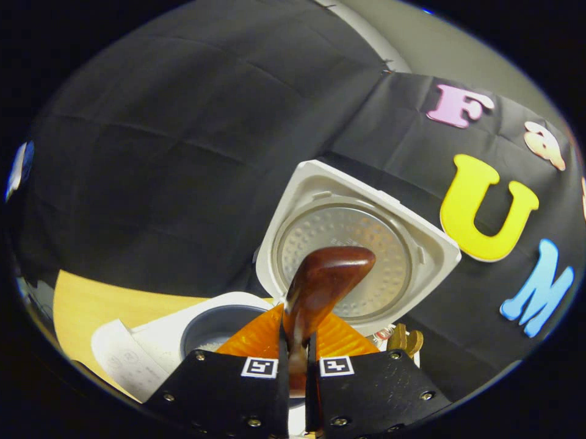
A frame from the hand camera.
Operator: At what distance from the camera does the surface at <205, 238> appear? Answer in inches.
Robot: ~37 inches
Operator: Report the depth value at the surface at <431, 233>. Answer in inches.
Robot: ~6 inches
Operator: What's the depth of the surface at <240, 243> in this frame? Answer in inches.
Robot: ~36 inches
